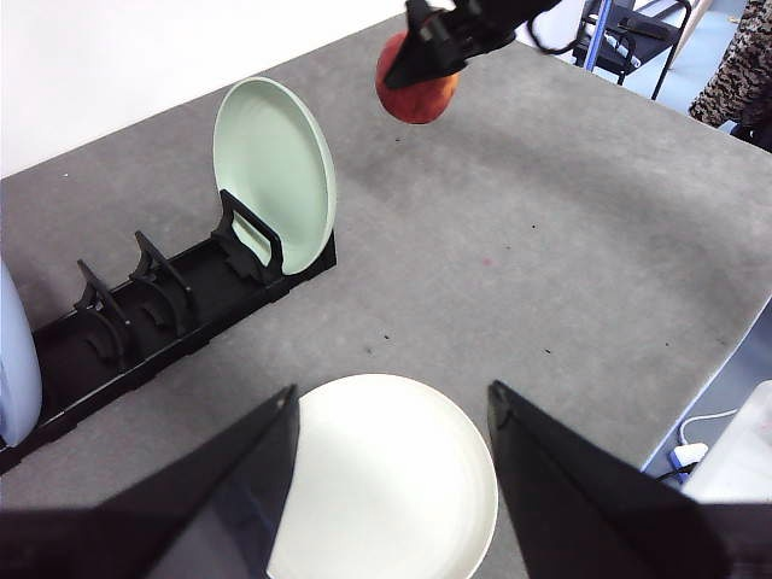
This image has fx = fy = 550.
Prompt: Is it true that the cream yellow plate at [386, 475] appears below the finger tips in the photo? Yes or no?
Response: yes

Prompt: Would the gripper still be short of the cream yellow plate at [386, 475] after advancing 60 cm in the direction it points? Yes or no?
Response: no

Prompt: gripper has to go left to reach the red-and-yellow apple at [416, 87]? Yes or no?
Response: no

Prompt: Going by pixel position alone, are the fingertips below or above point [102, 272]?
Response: below

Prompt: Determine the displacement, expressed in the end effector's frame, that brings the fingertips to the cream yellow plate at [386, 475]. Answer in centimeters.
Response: left: 0.7 cm, then down: 24.2 cm, then forward: 27.0 cm

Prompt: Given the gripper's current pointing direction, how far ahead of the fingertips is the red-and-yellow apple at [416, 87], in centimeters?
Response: around 43.5 cm

